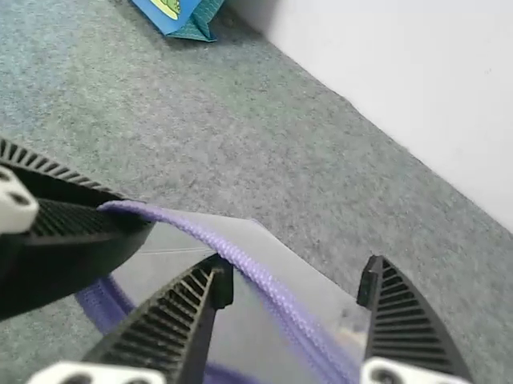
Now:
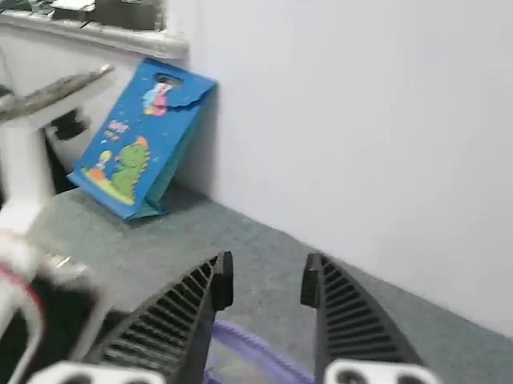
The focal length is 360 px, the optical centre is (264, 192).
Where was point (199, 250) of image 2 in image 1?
[245, 96]
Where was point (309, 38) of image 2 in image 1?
out of view
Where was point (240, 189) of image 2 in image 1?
[306, 32]
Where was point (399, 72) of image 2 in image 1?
out of view
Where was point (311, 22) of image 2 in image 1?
out of view
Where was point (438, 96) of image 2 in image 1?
out of view
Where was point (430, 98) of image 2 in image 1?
out of view
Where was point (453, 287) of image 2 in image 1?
out of view
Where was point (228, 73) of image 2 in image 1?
out of view
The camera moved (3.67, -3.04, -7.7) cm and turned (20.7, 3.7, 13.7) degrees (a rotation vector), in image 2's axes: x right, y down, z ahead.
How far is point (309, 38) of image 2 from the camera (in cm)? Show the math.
In image 1: out of view, so can't triangulate
Estimated depth ~ 48.7 cm
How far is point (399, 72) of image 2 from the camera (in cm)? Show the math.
In image 1: out of view, so can't triangulate
Estimated depth ~ 43.1 cm
